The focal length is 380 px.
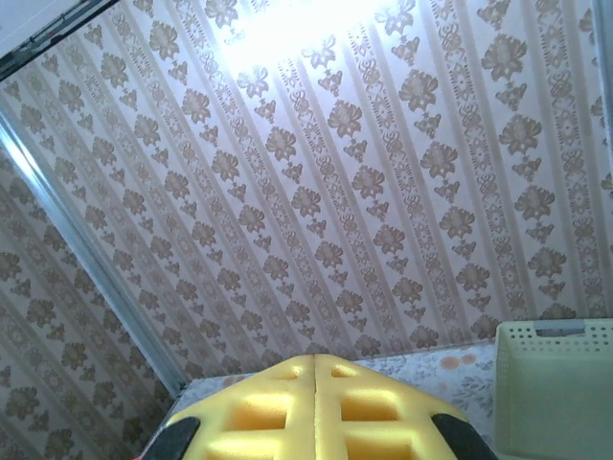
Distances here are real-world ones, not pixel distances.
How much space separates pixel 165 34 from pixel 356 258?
0.60 m

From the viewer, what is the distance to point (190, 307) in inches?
40.90

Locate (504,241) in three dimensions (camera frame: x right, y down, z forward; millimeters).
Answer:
(389, 22, 742)

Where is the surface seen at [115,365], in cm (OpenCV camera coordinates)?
(-53.4, 37.4, 102.0)

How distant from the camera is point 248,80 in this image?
72.3 cm

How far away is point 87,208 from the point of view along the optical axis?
38.11 inches

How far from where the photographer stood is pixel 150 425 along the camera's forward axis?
1072mm

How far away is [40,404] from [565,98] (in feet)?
4.00

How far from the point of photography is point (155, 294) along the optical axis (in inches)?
41.39

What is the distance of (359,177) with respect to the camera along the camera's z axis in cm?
75.8

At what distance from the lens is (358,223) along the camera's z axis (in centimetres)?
80.3

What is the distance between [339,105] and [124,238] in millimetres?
666

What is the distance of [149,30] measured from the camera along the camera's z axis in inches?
28.51

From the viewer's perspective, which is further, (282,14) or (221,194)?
(221,194)

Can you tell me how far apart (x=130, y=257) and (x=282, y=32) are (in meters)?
0.70

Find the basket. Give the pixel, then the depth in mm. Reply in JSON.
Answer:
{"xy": [556, 383], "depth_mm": 677}

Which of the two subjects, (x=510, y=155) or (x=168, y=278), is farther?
(x=168, y=278)

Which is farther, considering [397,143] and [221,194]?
[221,194]
